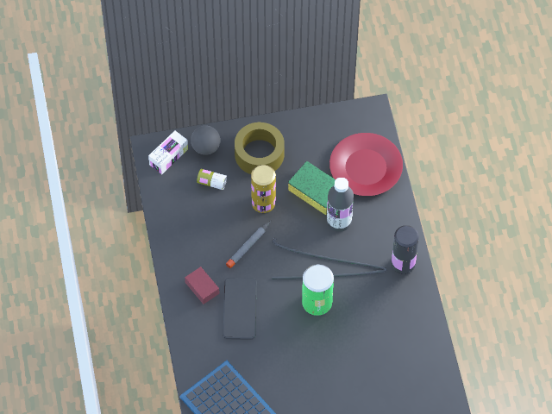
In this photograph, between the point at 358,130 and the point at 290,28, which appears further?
the point at 290,28

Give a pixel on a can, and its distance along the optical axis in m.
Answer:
(263,188), 4.493 m

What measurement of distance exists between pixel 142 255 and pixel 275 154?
1077mm

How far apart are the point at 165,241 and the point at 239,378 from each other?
377mm

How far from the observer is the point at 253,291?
14.736ft

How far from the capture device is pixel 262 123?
4655 mm

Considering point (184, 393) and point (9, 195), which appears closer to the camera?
point (184, 393)

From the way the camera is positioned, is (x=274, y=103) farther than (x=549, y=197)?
No

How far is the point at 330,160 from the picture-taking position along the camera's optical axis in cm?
464.3

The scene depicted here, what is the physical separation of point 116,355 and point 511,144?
50.01 inches

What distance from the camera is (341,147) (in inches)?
183.61

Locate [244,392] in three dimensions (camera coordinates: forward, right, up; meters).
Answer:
(4.368, -0.067, -0.396)

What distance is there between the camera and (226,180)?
4628 millimetres

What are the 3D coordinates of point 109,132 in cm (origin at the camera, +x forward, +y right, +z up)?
(578.9, -47.1, 21.0)

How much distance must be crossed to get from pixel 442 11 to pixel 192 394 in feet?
6.586

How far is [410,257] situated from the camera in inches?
175.38

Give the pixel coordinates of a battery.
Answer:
(211, 178)

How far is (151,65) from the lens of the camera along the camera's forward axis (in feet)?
16.569

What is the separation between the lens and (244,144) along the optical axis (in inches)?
183.69
